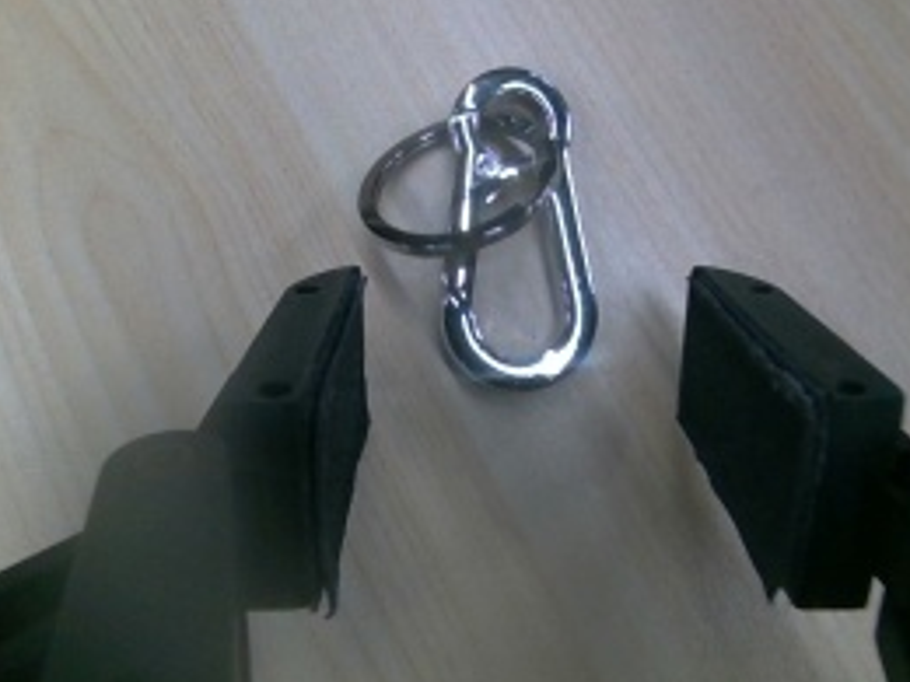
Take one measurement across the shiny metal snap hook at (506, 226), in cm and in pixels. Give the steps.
Real span ≈ 4.3 cm
Edges: (440, 122), (584, 350)
Span in pixels = √((584 - 440)² + (350 - 122)²) = 270 px
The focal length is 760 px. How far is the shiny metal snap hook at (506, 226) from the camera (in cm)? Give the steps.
Depth = focal length × real span / span in pixels = 760 × 4.3 / 270 = 12.1 cm
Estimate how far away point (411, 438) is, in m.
0.116
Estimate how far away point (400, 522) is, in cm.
11.4
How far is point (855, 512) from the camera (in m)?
0.069
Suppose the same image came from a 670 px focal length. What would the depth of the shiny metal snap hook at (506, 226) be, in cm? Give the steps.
Depth = focal length × real span / span in pixels = 670 × 4.3 / 270 = 10.7 cm
